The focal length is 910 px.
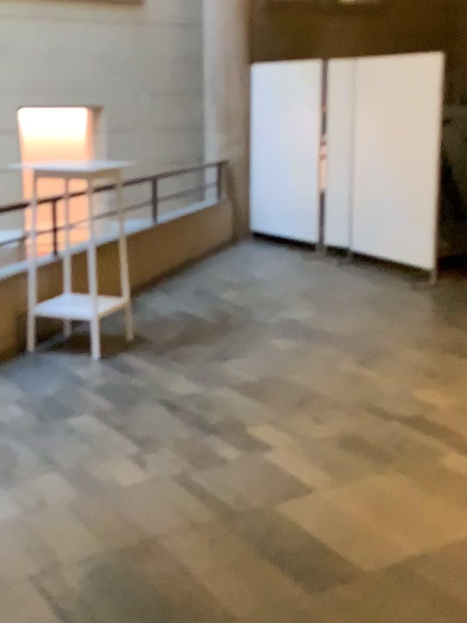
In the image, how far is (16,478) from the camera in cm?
386

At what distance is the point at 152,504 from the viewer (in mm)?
3624

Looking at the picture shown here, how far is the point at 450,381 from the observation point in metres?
4.99

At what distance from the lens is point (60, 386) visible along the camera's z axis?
4.97 meters

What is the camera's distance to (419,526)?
3.45 metres

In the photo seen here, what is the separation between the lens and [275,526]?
3.45 meters

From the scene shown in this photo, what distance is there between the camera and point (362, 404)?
4.69m

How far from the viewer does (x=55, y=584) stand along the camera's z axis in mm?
3063
